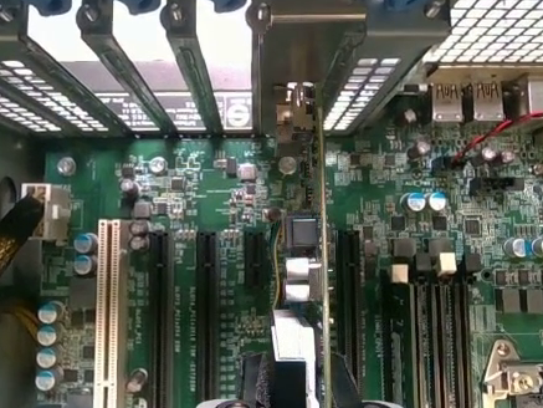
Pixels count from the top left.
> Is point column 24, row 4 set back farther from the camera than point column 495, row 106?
no
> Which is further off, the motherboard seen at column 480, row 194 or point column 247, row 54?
the motherboard seen at column 480, row 194
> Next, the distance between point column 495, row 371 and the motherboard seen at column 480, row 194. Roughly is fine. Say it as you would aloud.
three inches
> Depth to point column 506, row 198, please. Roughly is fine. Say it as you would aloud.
nine inches
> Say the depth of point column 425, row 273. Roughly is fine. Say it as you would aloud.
eight inches
